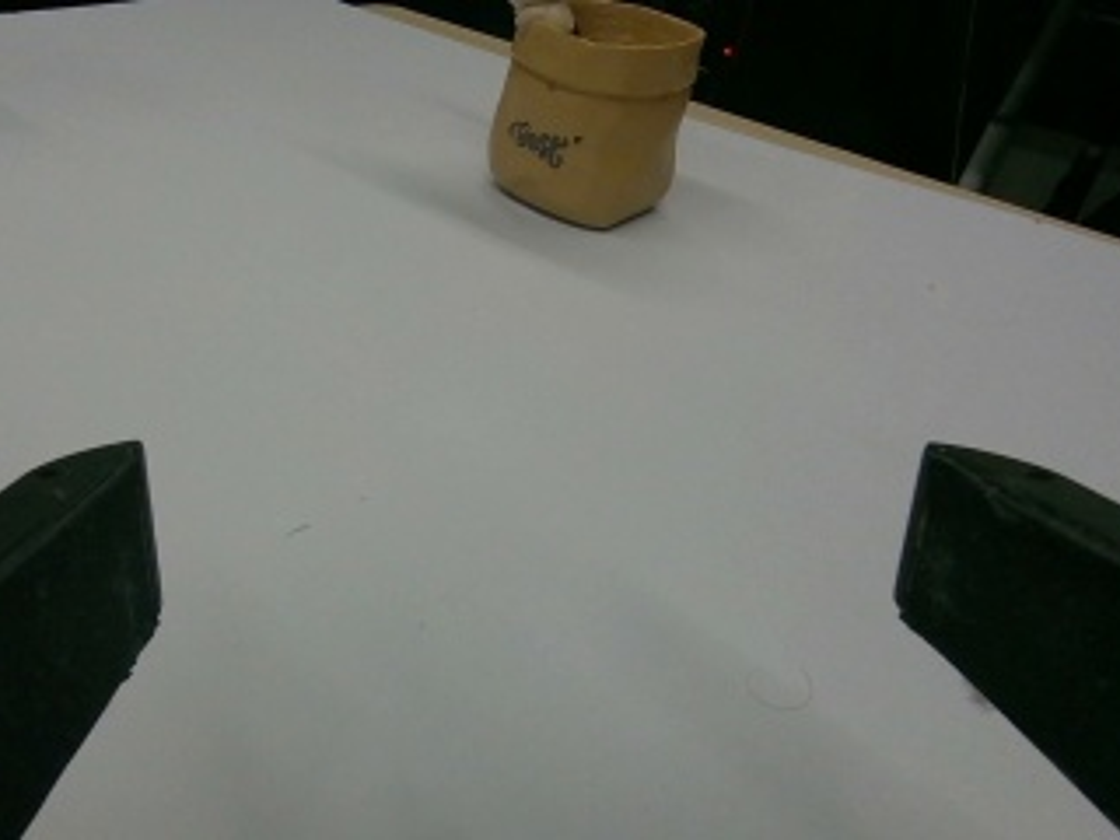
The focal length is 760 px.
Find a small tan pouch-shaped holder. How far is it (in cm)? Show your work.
Location: (596, 96)
Edges: (505, 89), (678, 132)
Size in pixels = sqrt((678 - 505)^2 + (132 - 89)^2) = 178 px
Actual size: about 7.6 cm
Depth = focal length * actual size / size in pixels = 760 * 7.6 / 178 = 32.4 cm
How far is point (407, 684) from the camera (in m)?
0.16
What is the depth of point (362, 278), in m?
0.29
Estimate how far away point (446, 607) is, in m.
0.18
